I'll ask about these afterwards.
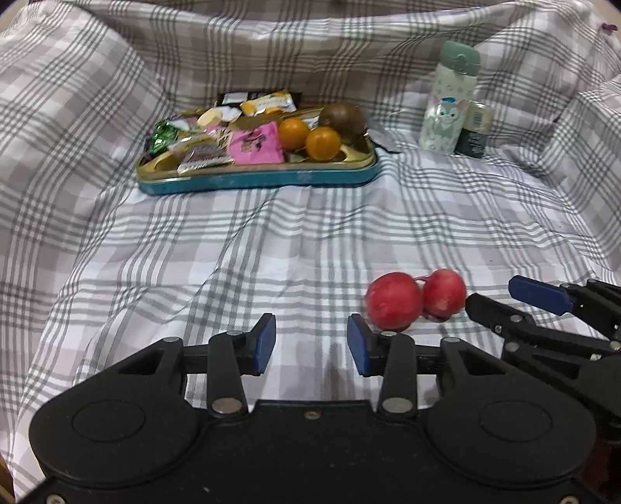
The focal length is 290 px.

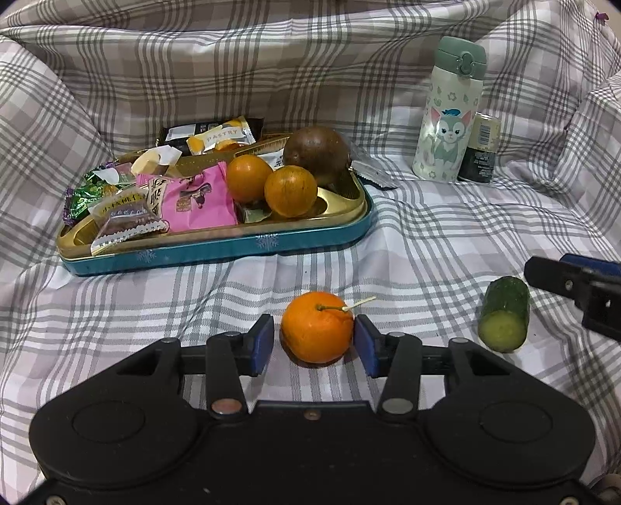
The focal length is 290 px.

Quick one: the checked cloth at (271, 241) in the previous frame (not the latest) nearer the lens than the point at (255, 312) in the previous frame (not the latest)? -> no
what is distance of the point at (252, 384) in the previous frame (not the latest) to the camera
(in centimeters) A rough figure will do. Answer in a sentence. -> The point at (252, 384) in the previous frame (not the latest) is at a depth of 17 cm.
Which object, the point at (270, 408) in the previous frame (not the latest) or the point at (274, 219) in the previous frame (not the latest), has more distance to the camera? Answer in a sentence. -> As for the point at (270, 408) in the previous frame (not the latest) and the point at (274, 219) in the previous frame (not the latest), the farther away is the point at (274, 219) in the previous frame (not the latest).
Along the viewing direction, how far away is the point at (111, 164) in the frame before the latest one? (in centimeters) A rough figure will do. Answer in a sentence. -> In camera coordinates, the point at (111, 164) in the frame before the latest one has a depth of 30 cm.
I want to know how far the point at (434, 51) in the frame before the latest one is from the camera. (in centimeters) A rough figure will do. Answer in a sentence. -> The point at (434, 51) in the frame before the latest one has a depth from the camera of 35 cm.
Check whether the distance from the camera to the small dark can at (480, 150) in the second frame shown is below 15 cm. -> no
